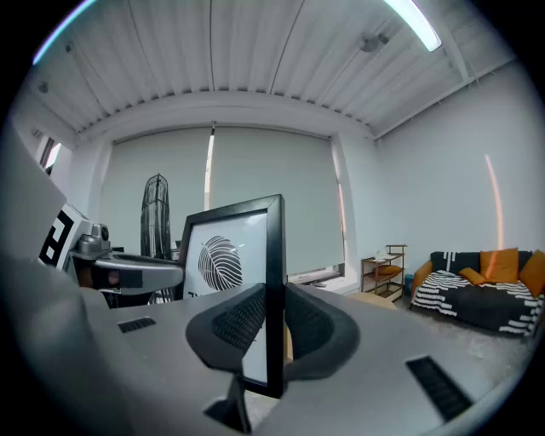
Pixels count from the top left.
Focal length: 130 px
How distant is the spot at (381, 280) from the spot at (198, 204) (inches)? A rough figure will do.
Roughly 103 in.
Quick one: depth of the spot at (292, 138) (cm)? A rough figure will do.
Roughly 192 cm.
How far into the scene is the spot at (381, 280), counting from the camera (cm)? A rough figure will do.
Roughly 138 cm.
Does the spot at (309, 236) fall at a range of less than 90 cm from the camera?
No.
